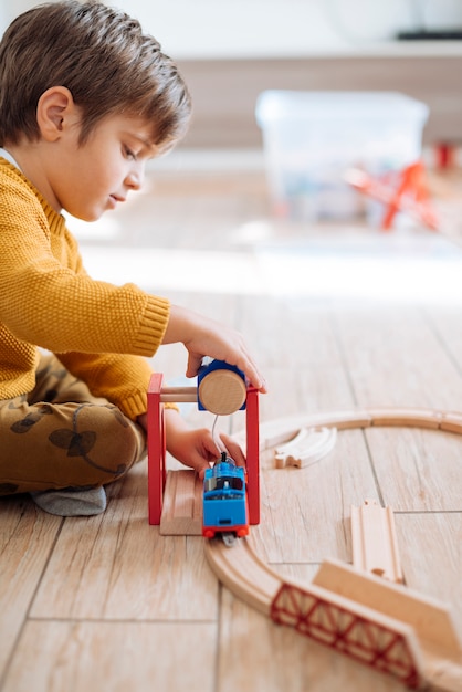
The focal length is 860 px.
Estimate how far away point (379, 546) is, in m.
0.854
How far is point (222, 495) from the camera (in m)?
0.846
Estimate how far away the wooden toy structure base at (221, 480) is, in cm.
88.9
